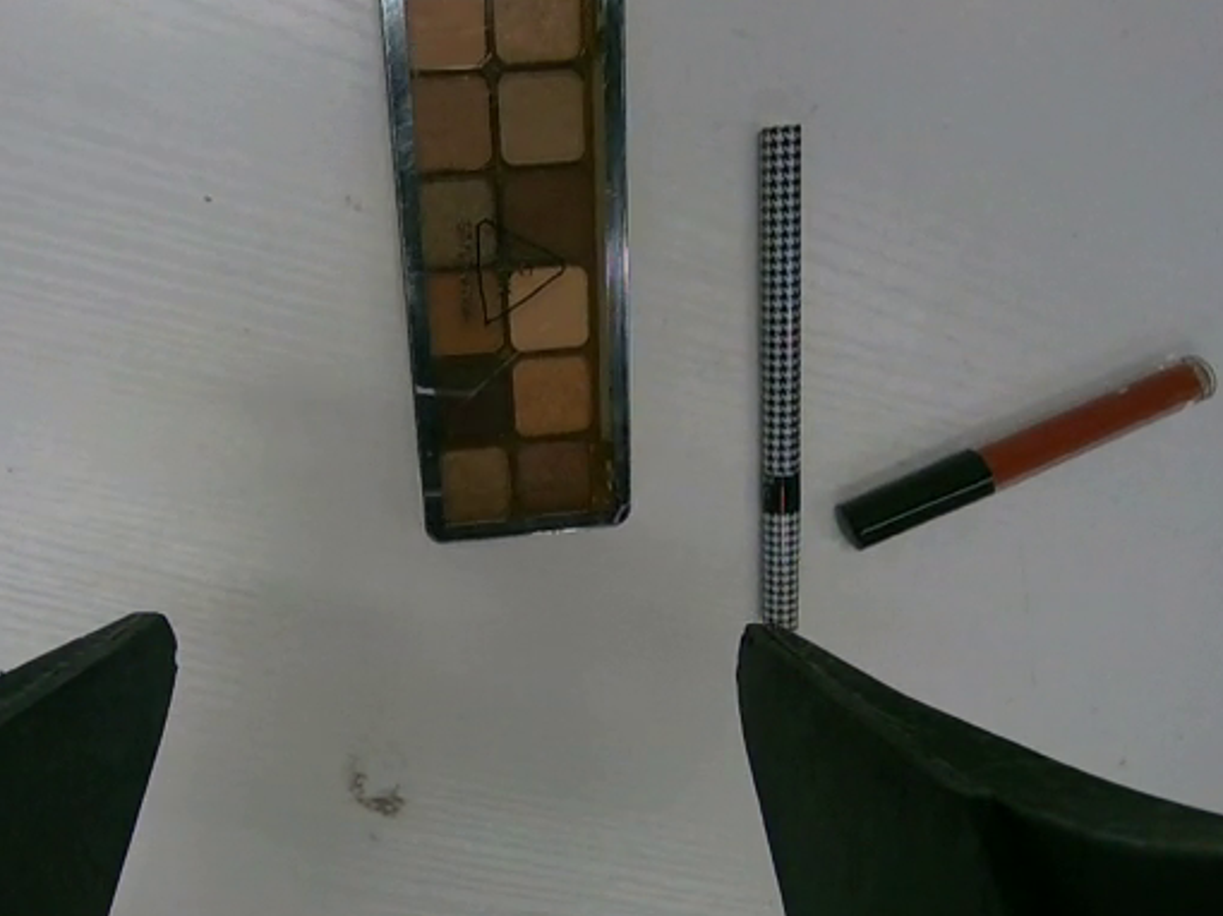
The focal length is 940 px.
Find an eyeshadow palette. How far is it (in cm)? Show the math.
Pixel: (514, 243)
Edge pixels: (401, 245), (623, 233)
Span in the image = sqrt((623 - 401)**2 + (245 - 233)**2) = 222 px
Physical span ~ 5.2 cm
Distance = focal length * physical span / span in the image = 940 * 5.2 / 222 = 22.0 cm
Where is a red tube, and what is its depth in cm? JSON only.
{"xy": [1020, 452], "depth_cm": 24.5}
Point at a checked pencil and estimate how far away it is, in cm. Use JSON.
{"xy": [778, 372], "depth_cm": 23.2}
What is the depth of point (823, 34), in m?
0.21
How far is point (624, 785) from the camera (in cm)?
27.1
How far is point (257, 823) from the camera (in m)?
0.26
